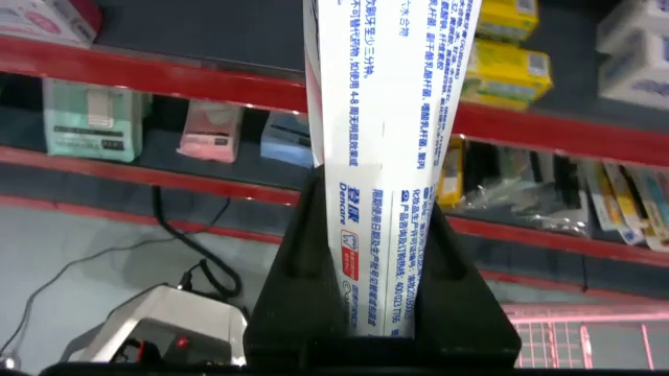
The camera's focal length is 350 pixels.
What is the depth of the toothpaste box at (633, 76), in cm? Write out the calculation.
Actual size ≈ 6.5 cm
Edge pixels: (633, 33), (633, 102)
Apparent size = 102 − 33 = 69 px
Depth = focal length × actual size ÷ apparent size = 350 × 6.5 ÷ 69 = 33.0 cm
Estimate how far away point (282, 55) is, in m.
0.357
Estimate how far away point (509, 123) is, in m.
0.349
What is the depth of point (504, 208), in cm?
72.4
